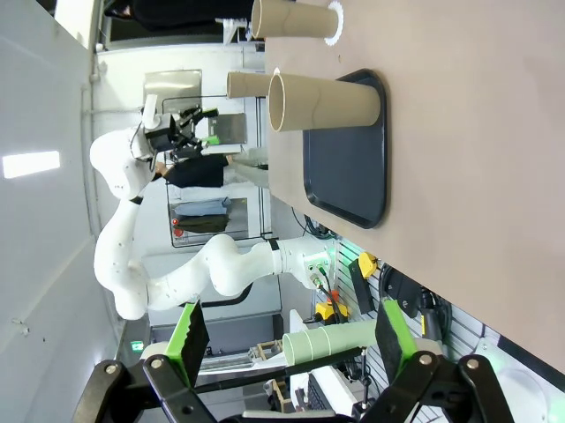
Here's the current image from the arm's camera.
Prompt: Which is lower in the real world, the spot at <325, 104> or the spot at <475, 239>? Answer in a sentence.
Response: The spot at <475, 239> is lower.

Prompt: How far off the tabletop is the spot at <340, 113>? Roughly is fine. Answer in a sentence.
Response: It's 7 cm up.

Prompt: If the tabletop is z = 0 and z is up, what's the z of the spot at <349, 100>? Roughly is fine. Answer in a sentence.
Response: It's 6 cm up.

